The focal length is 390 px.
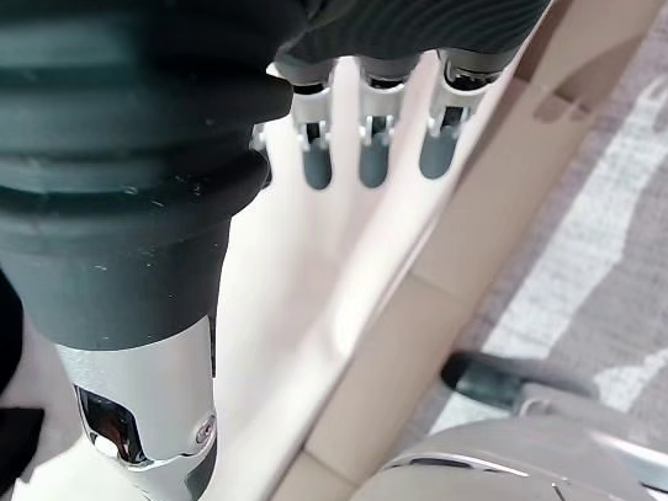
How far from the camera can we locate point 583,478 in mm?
172

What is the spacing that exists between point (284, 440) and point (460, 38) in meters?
0.341

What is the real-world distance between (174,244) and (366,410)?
0.368m

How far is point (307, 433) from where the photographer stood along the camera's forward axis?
36.5cm

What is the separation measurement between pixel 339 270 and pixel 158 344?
26.6 cm

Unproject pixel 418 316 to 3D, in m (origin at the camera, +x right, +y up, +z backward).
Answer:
(0.085, -0.067, -0.390)

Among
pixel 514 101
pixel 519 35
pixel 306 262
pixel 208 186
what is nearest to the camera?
pixel 208 186

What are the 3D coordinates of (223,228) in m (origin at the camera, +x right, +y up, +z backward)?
(-0.018, 0.004, -0.065)

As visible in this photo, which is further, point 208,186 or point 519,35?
point 519,35

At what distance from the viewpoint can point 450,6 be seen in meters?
0.087

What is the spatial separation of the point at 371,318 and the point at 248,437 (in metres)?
0.154

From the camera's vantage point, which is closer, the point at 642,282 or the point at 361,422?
the point at 361,422

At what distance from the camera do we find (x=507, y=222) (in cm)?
40.3

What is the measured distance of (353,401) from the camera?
380mm

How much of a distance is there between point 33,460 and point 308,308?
0.218 m

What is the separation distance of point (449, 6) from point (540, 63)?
396mm

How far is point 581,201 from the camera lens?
0.620 m

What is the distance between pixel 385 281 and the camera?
0.368m

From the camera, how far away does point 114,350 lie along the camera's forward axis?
59 mm

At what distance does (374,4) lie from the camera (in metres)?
0.083

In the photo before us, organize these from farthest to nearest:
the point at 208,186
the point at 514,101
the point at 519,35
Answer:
1. the point at 514,101
2. the point at 519,35
3. the point at 208,186

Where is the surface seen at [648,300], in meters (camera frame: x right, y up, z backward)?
(0.443, -0.072, -0.563)

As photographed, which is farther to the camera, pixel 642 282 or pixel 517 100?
pixel 642 282
